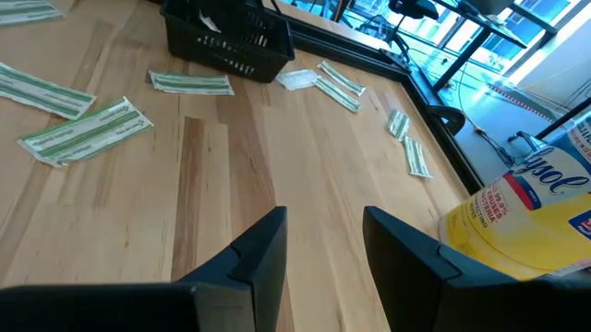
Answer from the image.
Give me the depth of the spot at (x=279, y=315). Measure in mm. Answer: about 221 mm
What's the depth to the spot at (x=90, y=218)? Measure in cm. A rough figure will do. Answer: about 21 cm
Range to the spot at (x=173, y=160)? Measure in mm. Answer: about 268 mm
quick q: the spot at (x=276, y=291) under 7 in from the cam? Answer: yes
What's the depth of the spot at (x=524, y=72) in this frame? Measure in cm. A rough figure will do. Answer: about 369 cm
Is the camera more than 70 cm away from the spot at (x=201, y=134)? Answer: no
